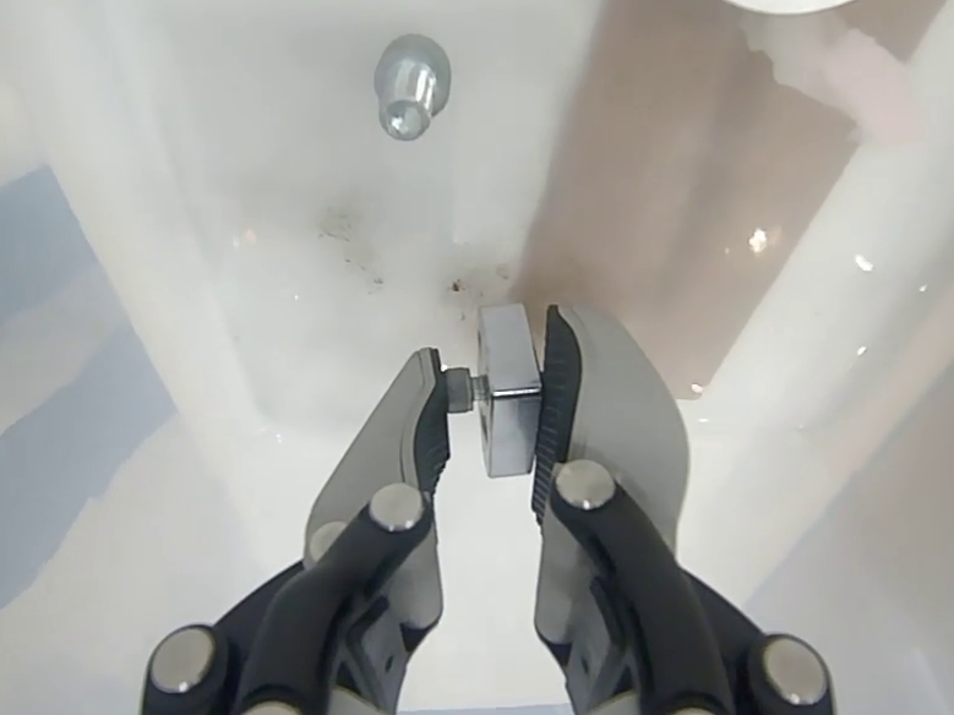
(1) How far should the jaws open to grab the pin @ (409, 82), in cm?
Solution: 1.3
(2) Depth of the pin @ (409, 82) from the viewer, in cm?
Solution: 9.8
